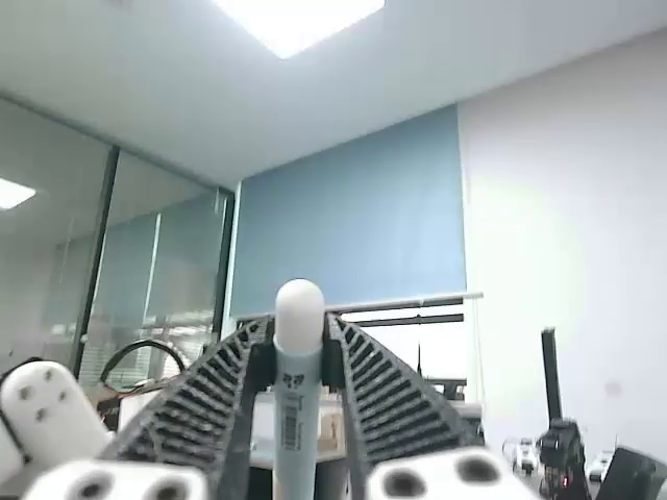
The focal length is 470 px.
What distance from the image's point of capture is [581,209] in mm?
1973

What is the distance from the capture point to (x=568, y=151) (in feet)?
6.736

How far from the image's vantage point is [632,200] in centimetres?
185.7

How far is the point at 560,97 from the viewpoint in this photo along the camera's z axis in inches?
83.43

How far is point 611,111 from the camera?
1.962 m

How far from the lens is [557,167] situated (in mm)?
2075

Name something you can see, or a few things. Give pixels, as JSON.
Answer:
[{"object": "pen", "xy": [296, 365]}]

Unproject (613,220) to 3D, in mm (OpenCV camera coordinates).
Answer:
(1083, -121, 1887)

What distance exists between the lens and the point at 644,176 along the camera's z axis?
6.044ft

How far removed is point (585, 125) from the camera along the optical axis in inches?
79.74
